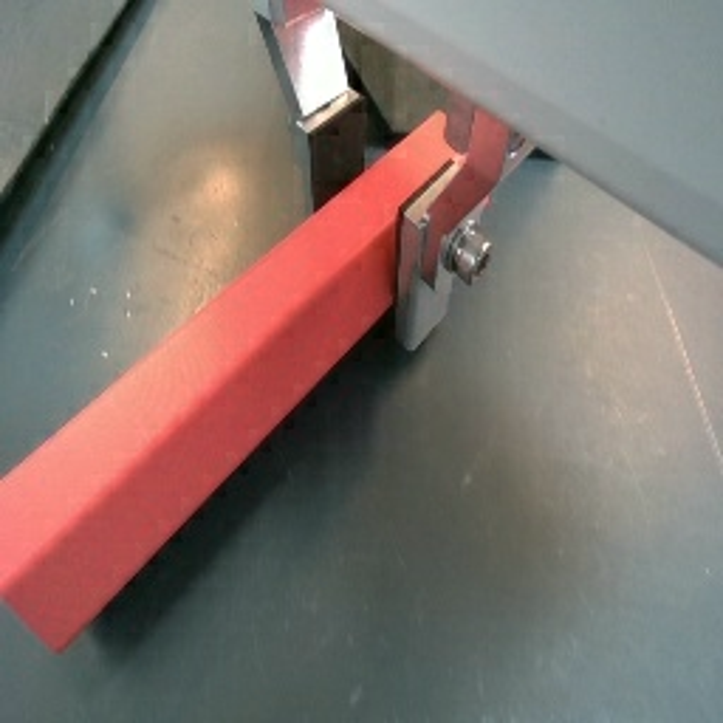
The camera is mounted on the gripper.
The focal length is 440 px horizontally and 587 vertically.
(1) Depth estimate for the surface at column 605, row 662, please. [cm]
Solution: 10.6
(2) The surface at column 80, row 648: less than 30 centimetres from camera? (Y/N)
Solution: Y
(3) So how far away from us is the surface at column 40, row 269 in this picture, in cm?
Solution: 16.4
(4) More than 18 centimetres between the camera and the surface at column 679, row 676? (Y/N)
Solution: N
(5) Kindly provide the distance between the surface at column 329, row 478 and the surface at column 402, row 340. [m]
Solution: 0.040
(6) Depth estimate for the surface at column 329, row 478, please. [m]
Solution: 0.128
